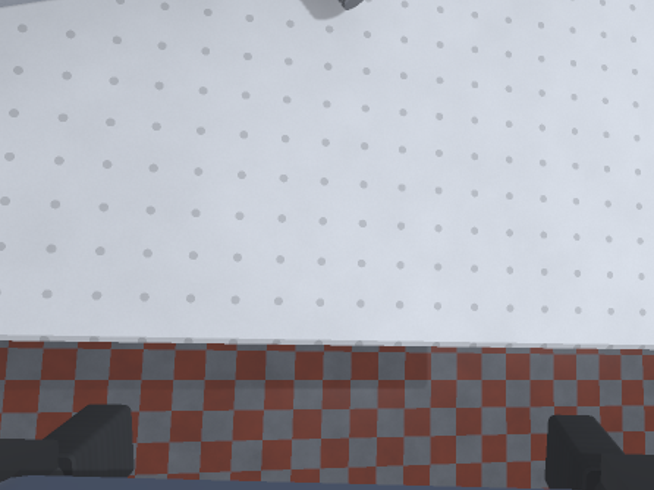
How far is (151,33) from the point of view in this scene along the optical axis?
8.58 inches

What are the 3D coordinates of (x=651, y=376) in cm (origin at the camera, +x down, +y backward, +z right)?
(27.3, -111.3, 67.4)

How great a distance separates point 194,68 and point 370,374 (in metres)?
0.879

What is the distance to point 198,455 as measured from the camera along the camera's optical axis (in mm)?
973

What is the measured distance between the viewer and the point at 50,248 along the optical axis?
203mm

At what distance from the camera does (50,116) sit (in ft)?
0.685

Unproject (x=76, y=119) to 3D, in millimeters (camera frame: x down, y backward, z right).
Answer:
(-44, -210, -88)

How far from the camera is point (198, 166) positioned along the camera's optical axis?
0.701 ft

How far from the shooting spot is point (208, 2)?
0.223m

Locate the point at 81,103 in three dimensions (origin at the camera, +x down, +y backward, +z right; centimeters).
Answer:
(-5.0, -21.1, -8.7)

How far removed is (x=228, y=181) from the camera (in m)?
0.215

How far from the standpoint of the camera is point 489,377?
1.063m

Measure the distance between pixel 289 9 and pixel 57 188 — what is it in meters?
0.110

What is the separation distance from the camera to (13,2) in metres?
0.210
